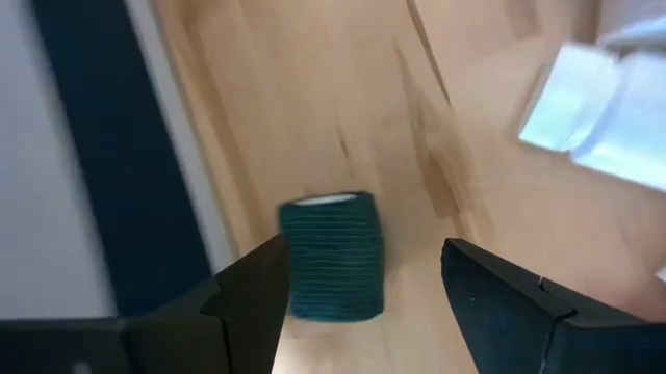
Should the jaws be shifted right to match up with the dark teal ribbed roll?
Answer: no
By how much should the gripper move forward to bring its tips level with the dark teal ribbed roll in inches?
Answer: 1.4
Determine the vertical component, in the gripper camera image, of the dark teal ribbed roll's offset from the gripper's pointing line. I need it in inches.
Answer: 0.9 down
